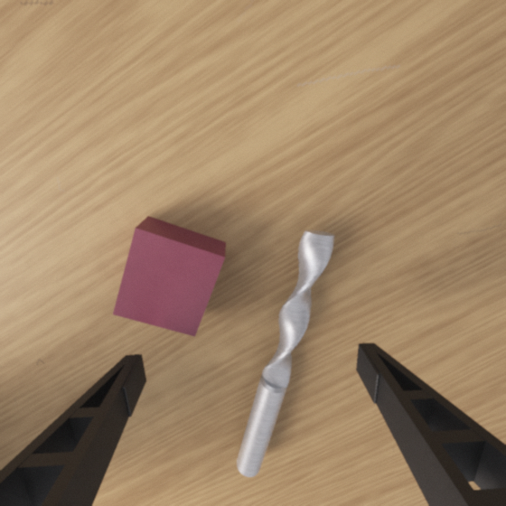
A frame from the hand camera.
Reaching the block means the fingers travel three centimetres to the left, three centimetres up and one centimetre forward.
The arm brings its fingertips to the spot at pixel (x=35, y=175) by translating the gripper seven centimetres to the left, six centimetres up and two centimetres forward.
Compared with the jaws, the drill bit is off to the right.
